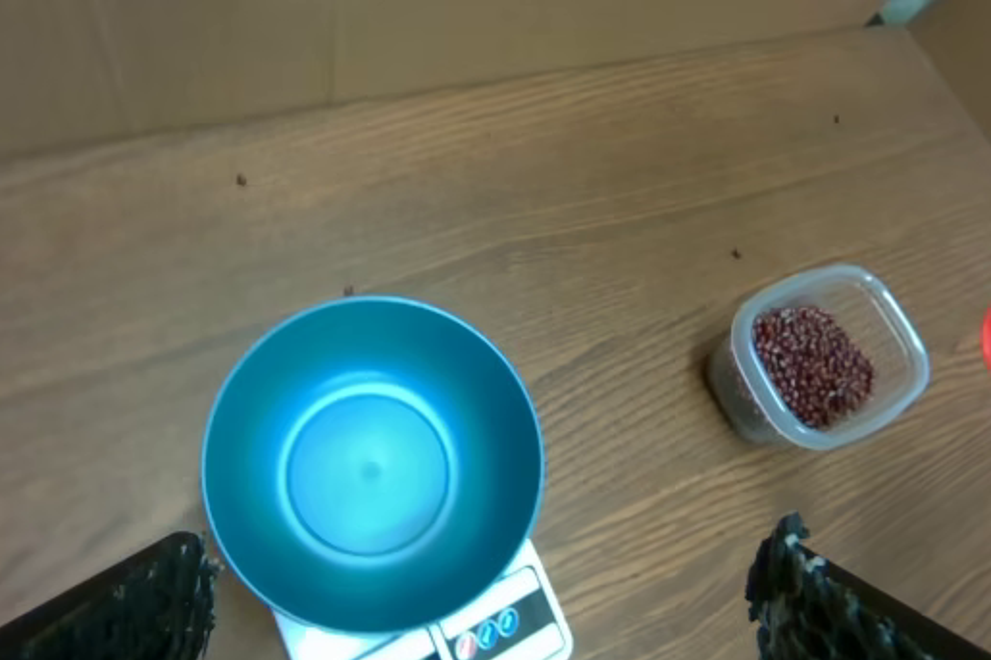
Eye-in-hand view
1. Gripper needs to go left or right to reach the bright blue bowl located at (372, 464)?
left
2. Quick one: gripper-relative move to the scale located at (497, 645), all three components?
right: 0.003 m, down: 0.248 m, forward: 0.183 m
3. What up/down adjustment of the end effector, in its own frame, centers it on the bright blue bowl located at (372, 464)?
down: 0.150 m
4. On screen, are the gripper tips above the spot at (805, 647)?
yes
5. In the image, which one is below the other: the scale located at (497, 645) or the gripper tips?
the scale located at (497, 645)
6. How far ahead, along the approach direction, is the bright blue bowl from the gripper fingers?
approximately 0.227 m
